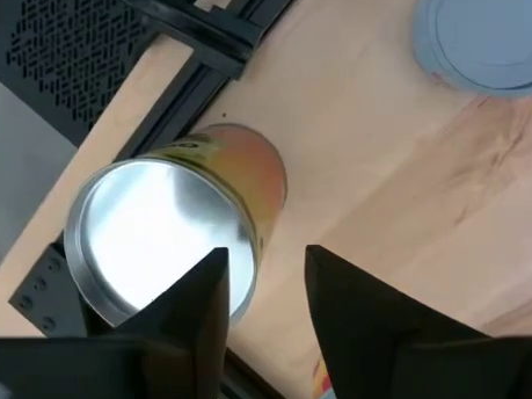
| planar TCP move to the can at <187, 200> | 25 mm left / 10 mm up |
| the can at <187, 200> distance from viewpoint | 129 mm |
